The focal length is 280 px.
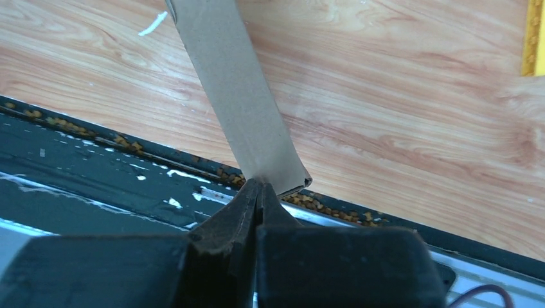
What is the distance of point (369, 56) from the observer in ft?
0.847

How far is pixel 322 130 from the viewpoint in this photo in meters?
0.276

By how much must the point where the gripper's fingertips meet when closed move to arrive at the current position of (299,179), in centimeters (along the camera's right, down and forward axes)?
(2.2, -0.3, 0.0)

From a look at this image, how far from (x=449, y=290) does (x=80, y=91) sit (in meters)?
0.454

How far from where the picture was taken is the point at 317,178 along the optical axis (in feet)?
0.949

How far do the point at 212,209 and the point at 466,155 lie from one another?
0.894 feet

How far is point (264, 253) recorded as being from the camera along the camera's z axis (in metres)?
0.033

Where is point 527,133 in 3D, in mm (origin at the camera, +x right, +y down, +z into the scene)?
(260, -19, 275)

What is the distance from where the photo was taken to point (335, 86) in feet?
0.871

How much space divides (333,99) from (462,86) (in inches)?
4.93

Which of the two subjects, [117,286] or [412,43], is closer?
[117,286]

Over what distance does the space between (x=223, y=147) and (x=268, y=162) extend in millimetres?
144

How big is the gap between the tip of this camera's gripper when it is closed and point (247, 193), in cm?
3.0

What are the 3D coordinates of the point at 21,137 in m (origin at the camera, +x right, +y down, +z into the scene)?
(-0.257, -0.015, 0.282)

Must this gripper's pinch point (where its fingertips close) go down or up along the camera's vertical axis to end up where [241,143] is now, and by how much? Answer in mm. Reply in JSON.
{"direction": "up", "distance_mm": 23}

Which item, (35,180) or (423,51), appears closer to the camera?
(423,51)

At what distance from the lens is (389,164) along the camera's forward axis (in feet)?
0.933

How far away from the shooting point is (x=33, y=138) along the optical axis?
0.927 ft

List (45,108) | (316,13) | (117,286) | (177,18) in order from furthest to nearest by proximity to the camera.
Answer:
(45,108)
(316,13)
(177,18)
(117,286)

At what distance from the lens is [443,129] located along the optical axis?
0.275 meters

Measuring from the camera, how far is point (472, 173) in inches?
11.26

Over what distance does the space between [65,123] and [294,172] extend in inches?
10.46

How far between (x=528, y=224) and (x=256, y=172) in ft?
1.104

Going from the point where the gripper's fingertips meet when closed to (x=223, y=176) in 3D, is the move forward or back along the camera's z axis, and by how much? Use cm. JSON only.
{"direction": "forward", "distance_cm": 14.7}

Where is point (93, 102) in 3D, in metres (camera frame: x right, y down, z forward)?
(-0.175, -0.049, 0.272)

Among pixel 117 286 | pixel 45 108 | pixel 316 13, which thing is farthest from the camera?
pixel 45 108

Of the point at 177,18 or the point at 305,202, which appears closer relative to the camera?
the point at 177,18
